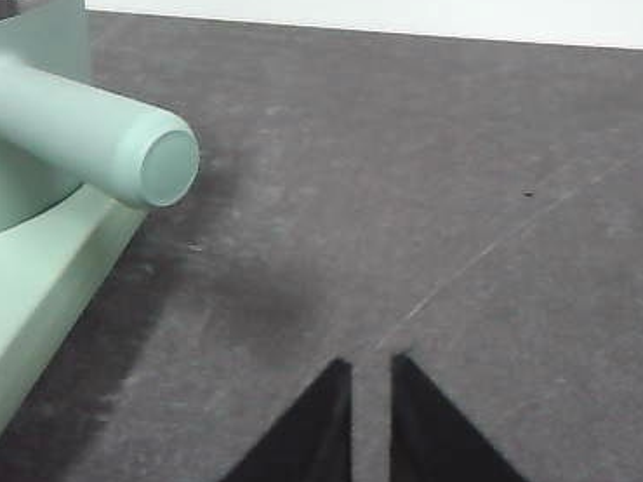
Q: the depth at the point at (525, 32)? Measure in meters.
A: Around 0.68 m.
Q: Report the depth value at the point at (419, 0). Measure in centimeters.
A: Around 68 cm.
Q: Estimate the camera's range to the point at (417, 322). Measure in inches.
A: Around 14 in.
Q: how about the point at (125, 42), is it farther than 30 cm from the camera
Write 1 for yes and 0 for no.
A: 1
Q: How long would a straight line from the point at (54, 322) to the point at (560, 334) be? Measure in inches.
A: Around 8 in.
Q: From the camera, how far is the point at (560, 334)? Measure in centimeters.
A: Around 35 cm.
